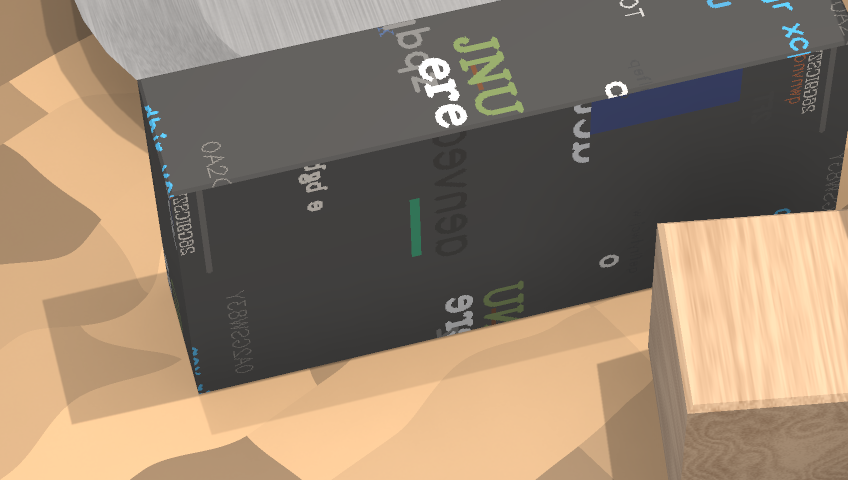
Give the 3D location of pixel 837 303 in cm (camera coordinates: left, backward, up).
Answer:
(-10.1, -70.7, -1.5)

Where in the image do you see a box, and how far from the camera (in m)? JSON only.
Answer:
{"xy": [476, 166], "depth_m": 0.717}

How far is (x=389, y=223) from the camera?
2.382ft

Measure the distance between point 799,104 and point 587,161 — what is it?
0.183 feet

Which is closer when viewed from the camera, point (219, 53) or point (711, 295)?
point (711, 295)

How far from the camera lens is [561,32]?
0.72m

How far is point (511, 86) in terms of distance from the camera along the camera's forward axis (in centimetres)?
71.2

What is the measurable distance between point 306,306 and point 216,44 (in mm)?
115

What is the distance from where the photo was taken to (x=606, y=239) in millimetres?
757

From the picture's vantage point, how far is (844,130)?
0.75m

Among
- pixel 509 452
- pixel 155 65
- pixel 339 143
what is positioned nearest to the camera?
pixel 339 143

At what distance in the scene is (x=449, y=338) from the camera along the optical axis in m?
0.77

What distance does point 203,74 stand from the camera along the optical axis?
0.72m

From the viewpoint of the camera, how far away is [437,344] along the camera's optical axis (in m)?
0.77

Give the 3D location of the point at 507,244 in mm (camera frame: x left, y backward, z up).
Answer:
(-21, -747, -1)

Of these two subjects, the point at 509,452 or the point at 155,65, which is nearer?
the point at 509,452

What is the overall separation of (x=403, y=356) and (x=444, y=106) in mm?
89
